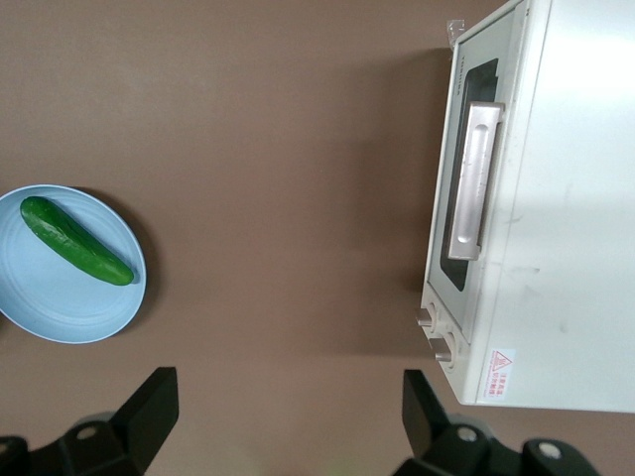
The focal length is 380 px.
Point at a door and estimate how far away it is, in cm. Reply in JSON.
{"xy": [466, 189], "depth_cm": 32.6}
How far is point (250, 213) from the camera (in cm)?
52.4
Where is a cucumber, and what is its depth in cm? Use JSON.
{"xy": [75, 254], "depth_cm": 49.7}
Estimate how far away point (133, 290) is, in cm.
54.2
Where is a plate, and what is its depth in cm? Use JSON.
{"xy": [60, 302], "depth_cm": 55.1}
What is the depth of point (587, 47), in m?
0.279
